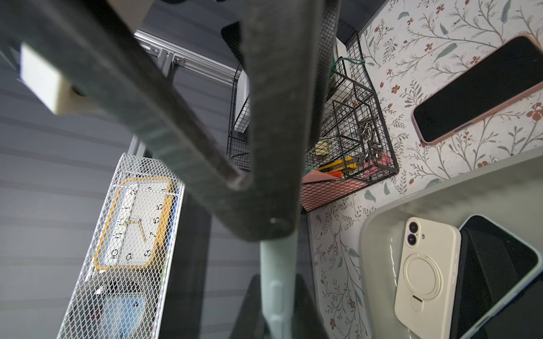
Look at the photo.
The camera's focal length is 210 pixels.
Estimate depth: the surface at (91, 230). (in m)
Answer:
About 0.40 m
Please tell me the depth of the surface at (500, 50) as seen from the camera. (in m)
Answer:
About 0.27 m
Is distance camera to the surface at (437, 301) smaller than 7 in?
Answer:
No
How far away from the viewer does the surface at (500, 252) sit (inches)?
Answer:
About 9 in
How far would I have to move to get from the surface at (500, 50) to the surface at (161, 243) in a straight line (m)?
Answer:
About 0.55 m
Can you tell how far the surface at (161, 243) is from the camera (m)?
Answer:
About 0.34 m
